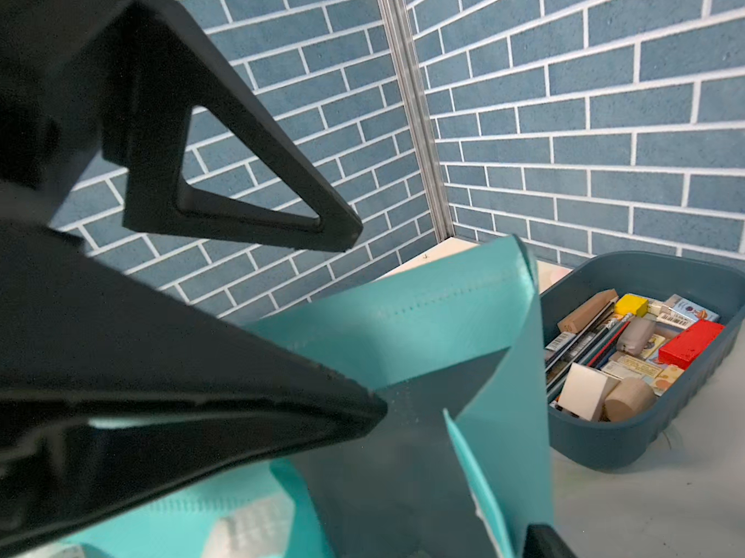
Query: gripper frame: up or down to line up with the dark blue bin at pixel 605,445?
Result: down
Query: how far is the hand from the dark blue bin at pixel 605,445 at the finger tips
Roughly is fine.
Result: 23 cm
